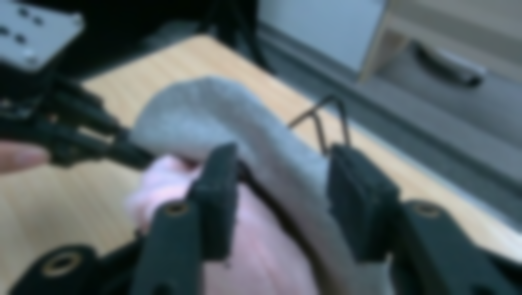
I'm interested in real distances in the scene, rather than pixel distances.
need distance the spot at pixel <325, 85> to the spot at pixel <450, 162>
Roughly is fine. 669 millimetres
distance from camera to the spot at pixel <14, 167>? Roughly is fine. 177 millimetres
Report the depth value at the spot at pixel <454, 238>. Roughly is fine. 57 millimetres
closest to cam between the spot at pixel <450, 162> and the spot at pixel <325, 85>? The spot at pixel <450, 162>
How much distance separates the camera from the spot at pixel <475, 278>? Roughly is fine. 48 millimetres
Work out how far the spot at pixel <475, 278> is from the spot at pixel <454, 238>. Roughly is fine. 11 millimetres
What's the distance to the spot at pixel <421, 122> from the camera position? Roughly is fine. 1260 millimetres
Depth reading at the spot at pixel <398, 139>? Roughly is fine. 1190 millimetres
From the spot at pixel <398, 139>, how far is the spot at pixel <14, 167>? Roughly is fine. 1279 millimetres
